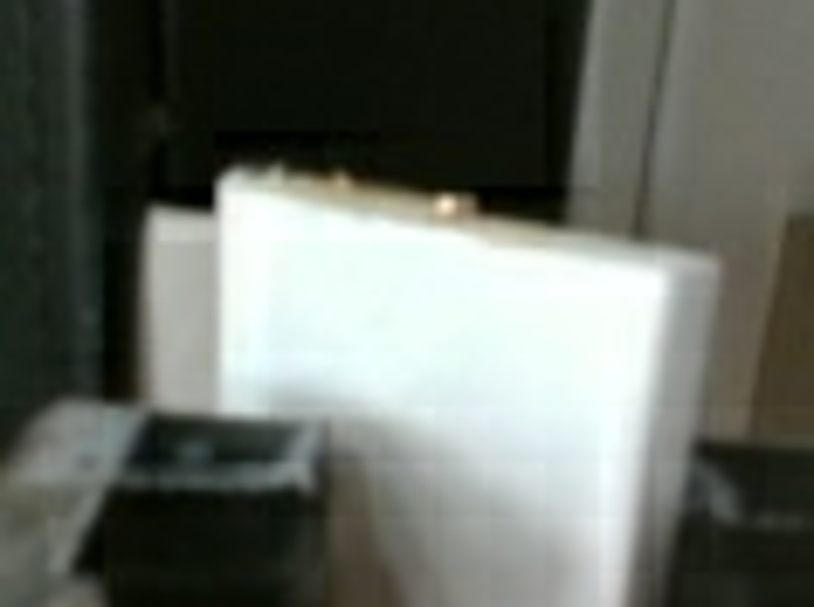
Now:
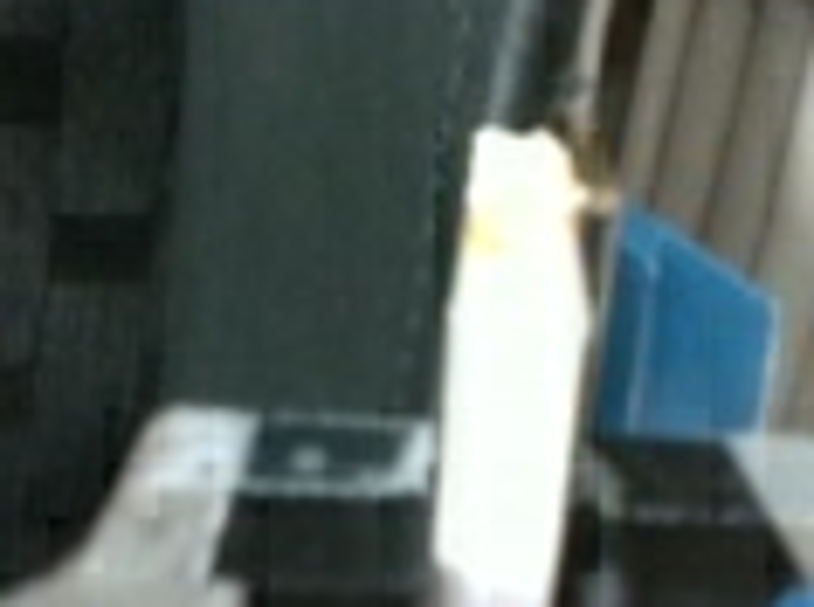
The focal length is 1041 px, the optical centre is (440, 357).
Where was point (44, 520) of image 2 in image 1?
out of view
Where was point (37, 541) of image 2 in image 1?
out of view
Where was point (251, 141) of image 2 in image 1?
out of view
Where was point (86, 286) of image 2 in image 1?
out of view
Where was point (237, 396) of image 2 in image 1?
out of view
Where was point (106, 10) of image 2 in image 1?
out of view
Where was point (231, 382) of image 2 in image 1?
out of view
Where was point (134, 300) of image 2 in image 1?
out of view
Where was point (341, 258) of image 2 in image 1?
out of view
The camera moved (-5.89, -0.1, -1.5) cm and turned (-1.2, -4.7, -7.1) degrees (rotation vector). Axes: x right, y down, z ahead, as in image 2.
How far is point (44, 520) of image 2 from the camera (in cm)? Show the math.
Match in image 1: out of view, so can't triangulate
Estimated depth ≈ 44.2 cm
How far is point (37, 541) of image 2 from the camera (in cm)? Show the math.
Match in image 1: out of view, so can't triangulate
Estimated depth ≈ 44.5 cm
